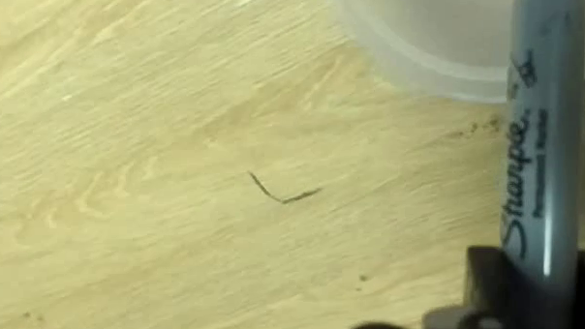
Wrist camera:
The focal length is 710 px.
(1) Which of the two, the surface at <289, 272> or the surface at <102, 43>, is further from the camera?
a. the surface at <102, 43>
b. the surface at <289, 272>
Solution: b
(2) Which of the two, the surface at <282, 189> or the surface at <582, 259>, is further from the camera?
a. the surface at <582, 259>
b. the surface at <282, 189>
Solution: b
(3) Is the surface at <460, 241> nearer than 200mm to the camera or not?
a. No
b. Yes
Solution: a
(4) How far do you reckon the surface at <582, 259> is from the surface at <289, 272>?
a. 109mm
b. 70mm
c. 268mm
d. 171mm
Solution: c
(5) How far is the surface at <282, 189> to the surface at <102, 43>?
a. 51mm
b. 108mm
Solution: b
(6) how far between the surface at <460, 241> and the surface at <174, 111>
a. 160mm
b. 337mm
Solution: a
